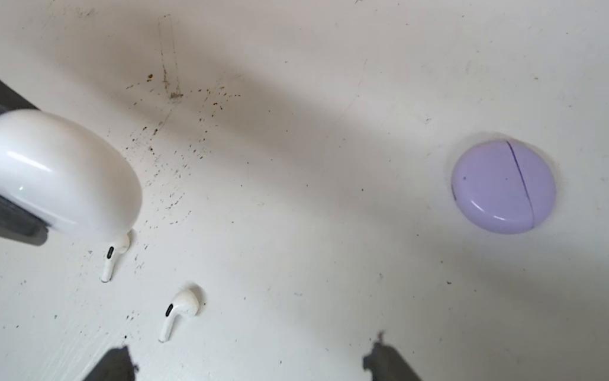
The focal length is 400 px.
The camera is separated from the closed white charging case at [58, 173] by 98 millimetres.
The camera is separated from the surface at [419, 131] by 270 millimetres.
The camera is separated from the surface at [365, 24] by 299 millimetres.
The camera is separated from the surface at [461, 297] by 239 millimetres.
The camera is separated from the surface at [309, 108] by 285 millimetres.
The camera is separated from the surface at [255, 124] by 286 millimetres.
